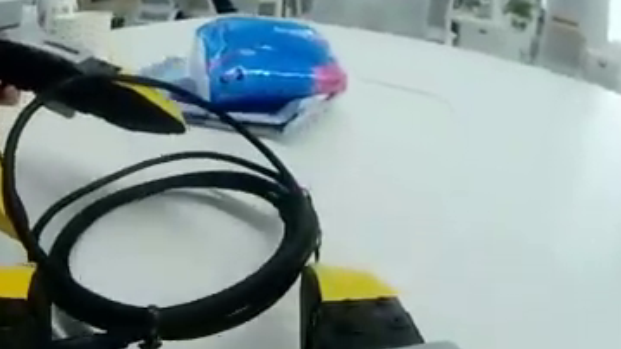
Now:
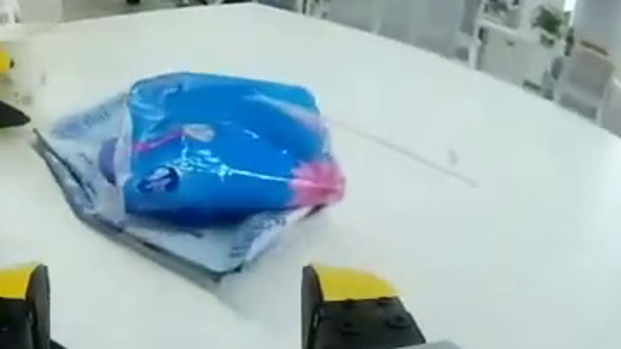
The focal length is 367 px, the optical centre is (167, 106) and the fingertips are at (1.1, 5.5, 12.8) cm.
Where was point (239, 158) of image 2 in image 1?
[275, 65]
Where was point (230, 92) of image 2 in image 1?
[263, 28]
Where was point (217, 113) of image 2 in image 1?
[257, 41]
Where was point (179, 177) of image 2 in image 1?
[243, 73]
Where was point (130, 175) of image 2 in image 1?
[210, 77]
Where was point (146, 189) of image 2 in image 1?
[224, 81]
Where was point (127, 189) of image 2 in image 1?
[212, 84]
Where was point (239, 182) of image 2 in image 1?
[278, 78]
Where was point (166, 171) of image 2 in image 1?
[236, 70]
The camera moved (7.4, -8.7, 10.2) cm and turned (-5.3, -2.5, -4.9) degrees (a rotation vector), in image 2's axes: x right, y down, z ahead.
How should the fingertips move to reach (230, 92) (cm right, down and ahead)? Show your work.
Match in image 1: (263, 28)
Lens distortion: small
Without the rotation = (263, 28) rotated by (5.3, 2.5, 4.9) degrees = (291, 0)
Shift in y = 0 - 92 = -92 px
Pixels from centre = 0 - 106 = -106 px
Depth = (focal length × move down - pixels from centre × move ahead) / shift = (367 × (-8.7) - (-106) × 10.2) / (-92) = (-3192.9 - (-1081.2)) / (-92) = -2111.7 / (-92) = 23.0 cm
Right of the camera = (x - centre x) × depth / focal length = (230 - 167) × 23.0 / 367 = 3.9 cm
Down from the camera = (y - centre y) × depth / focal length = (92 - 106) × 23.0 / 367 = -0.9 cm
From the fingertips = (right, down, depth) - fingertips = (3.9, -0.9, 23.0) - (1.1, 5.5, 12.8) = (2.8, -6.4, 10.2) cm
Would the fingertips close on that exact spot? no
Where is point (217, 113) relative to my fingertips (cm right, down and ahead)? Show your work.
Match in image 1: (257, 41)
Lens distortion: small
Without the rotation = (257, 41) rotated by (5.3, 2.5, 4.9) degrees = (283, 13)
Shift in y = 13 - 113 = -100 px
Pixels from centre = 13 - 106 = -93 px
Depth = (focal length × move down - pixels from centre × move ahead) / shift = (367 × (-8.7) - (-93) × 10.2) / (-100) = (-3192.9 - (-948.6)) / (-100) = -2244.3 / (-100) = 22.4 cm
Right of the camera = (x - centre x) × depth / focal length = (217 - 167) × 22.4 / 367 = 3.1 cm
Down from the camera = (y - centre y) × depth / focal length = (113 - 106) × 22.4 / 367 = 0.4 cm
From the fingertips = (right, down, depth) - fingertips = (3.1, 0.4, 22.4) - (1.1, 5.5, 12.8) = (2.0, -5.1, 9.6) cm
Would the fingertips close on that exact spot? no
